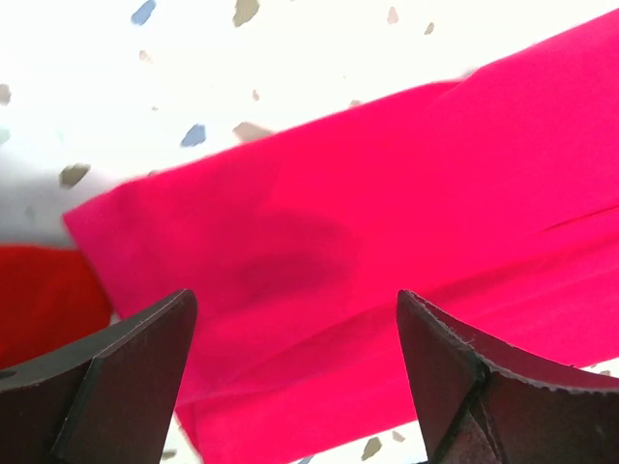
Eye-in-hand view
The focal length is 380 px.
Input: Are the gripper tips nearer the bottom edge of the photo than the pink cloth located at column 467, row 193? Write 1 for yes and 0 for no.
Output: 1
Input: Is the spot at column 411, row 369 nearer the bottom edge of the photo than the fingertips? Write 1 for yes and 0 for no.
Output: 1
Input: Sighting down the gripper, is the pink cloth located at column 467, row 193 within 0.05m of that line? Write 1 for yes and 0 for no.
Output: 0
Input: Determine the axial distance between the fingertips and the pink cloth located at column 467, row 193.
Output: 7.6cm
